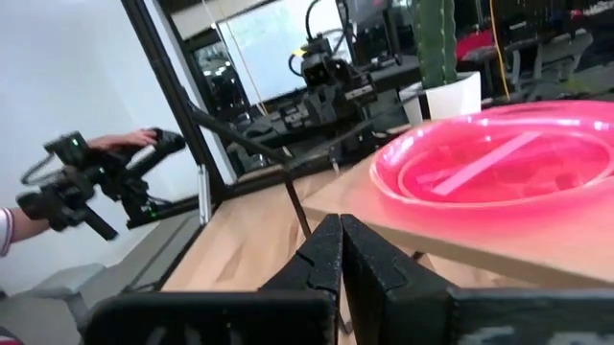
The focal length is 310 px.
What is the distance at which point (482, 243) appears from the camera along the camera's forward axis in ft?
0.477

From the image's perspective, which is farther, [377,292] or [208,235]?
[208,235]

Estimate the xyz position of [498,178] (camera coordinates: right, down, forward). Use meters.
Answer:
(0.112, 0.004, 0.189)

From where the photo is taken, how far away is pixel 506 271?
136 millimetres

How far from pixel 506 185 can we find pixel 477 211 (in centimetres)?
4.0

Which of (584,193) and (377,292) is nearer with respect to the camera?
(377,292)

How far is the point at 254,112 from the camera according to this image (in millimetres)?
3670

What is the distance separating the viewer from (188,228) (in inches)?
28.00

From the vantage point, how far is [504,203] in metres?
0.150

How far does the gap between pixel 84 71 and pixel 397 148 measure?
112.10 inches

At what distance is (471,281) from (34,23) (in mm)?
2886

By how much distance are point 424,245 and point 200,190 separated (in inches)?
26.91

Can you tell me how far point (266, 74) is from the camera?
3435mm

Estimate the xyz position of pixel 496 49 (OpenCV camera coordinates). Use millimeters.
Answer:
(1295, -878, 2203)

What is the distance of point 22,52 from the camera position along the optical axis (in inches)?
77.19

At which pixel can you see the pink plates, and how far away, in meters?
(507,164), 0.200 meters

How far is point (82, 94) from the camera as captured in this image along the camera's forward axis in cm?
228.1
